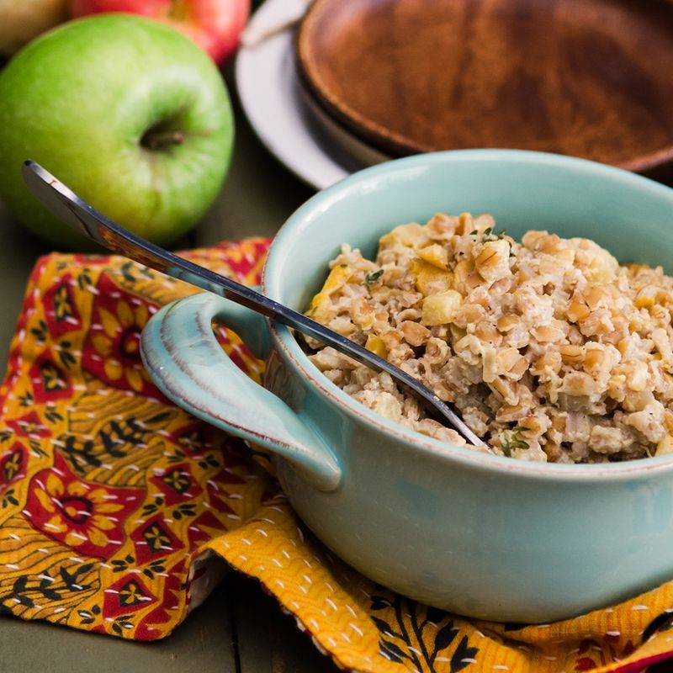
* **camera depth of the silver spoon:** 417 millimeters
* **camera proximity the point at <83, 529> vs the point at <394, 507>:** The point at <394, 507>
* **measured depth of the bowl handle at <226, 384>:** 405 millimeters
* **viewer distance to the point at <453, 576>:** 405 millimeters
